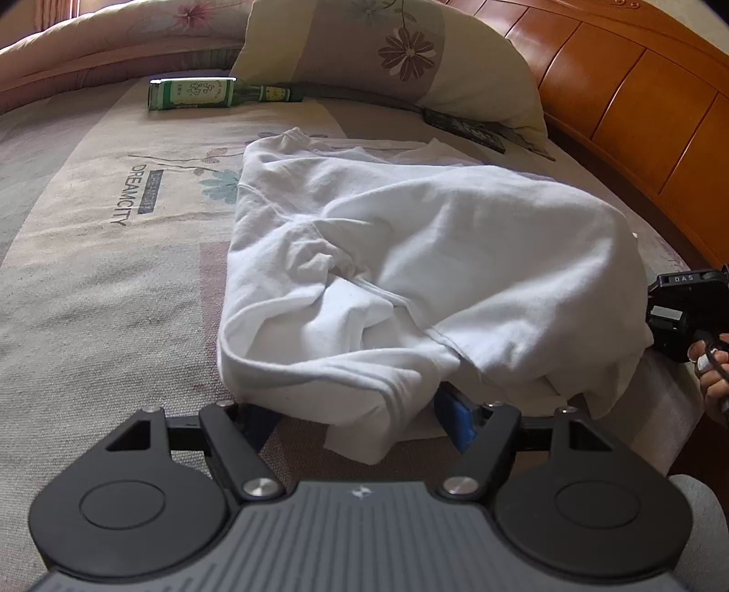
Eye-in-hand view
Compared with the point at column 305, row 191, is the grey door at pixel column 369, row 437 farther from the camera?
Grey door not visible

